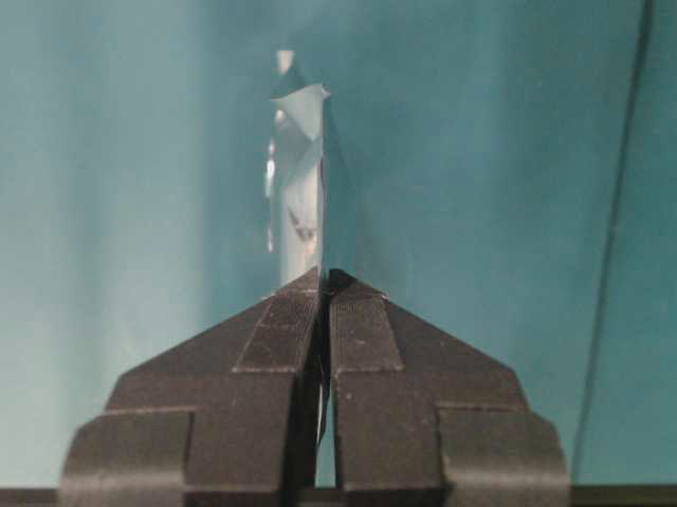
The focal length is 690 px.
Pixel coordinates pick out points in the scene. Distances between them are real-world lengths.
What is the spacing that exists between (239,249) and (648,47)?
7.91 inches

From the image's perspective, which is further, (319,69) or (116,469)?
(319,69)

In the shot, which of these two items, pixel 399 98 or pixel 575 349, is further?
pixel 575 349

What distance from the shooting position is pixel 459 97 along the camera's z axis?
300 millimetres

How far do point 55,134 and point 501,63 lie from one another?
0.637ft

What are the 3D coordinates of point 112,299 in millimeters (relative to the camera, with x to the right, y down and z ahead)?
(-102, 17, 318)

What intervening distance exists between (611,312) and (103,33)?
0.868ft

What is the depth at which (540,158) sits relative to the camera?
31.0 cm

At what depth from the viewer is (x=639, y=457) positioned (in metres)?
0.361

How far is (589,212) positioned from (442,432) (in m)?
0.267

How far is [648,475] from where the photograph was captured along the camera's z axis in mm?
365

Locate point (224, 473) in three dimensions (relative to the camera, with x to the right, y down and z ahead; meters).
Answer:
(-0.012, 0.024, 0.078)

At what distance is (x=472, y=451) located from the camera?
3.04 inches

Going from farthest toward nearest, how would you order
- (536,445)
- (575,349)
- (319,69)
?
(575,349)
(319,69)
(536,445)

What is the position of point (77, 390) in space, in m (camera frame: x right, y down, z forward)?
(-0.123, 0.061, 0.330)

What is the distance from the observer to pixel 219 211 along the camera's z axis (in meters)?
0.308

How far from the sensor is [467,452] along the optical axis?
7.7 cm

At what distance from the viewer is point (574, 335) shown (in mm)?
337

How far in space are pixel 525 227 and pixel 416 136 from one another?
67mm

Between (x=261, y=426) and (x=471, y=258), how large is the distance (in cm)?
25.1

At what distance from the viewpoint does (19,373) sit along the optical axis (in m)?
0.326

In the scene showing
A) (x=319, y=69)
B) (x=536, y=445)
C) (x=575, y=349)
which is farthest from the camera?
(x=575, y=349)

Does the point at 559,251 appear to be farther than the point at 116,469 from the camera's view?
Yes
